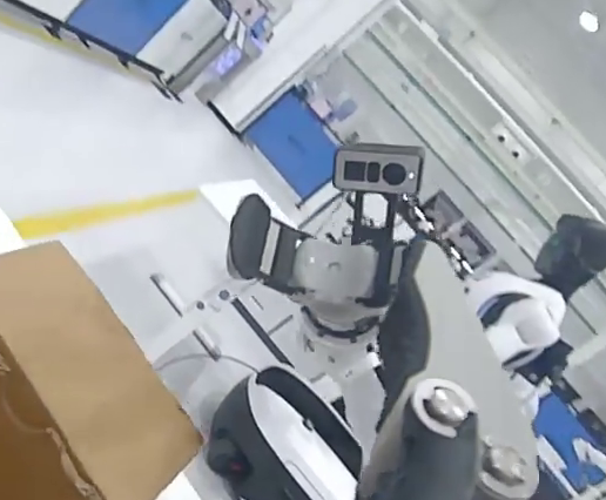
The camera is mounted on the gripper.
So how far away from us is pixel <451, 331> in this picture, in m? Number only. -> 0.114
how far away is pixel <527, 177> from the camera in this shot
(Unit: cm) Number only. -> 720.1
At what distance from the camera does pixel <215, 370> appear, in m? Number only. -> 2.500
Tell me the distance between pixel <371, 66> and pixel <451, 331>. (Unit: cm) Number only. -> 729.5
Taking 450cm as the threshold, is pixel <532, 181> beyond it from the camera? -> Yes.
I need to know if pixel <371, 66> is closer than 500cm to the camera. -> No.
